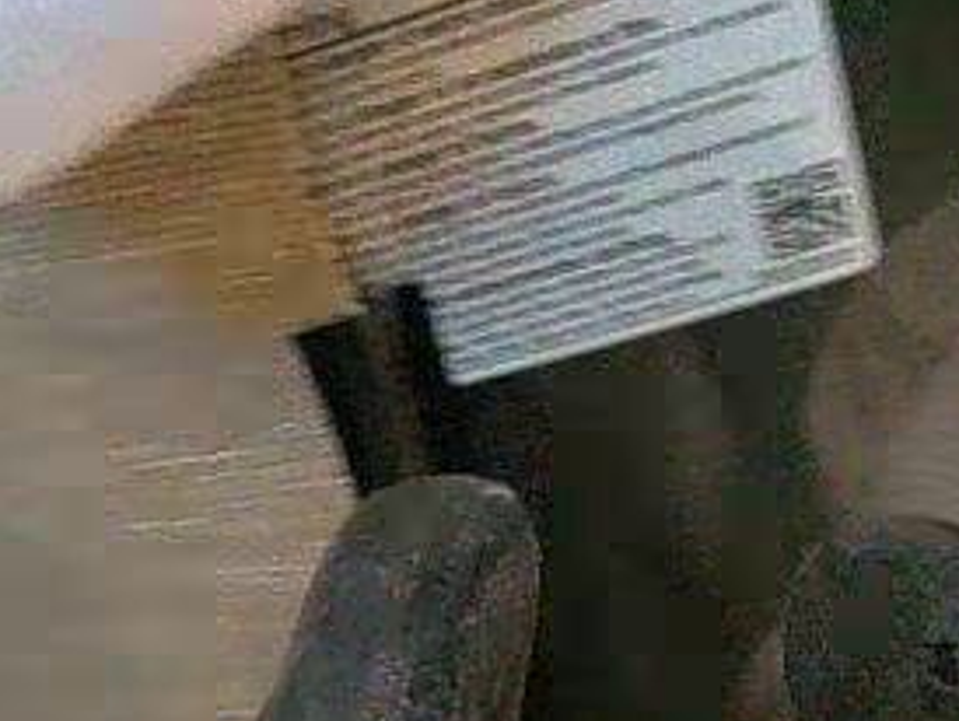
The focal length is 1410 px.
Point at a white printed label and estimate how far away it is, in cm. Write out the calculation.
Pixel: (589, 106)
Opposite edges: (326, 198), (837, 50)
Apparent span = sqrt((837 - 326)^2 + (198 - 50)^2) = 532 px
Real span: about 5.8 cm
Distance from the camera = focal length * real span / apparent span = 1410 * 5.8 / 532 = 15.4 cm
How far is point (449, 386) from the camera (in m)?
0.17
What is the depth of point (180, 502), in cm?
17.5
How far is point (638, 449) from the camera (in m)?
0.18
